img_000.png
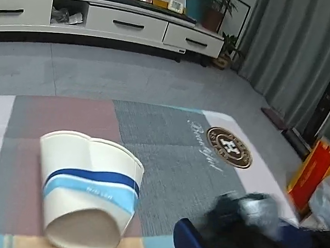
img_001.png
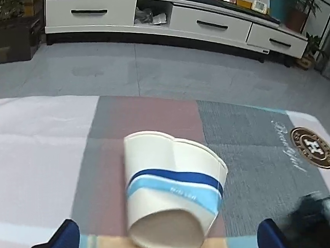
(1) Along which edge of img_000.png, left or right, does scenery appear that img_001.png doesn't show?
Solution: right
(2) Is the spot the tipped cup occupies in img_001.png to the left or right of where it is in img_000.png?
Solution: right
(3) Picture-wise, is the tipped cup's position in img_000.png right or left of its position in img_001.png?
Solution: left
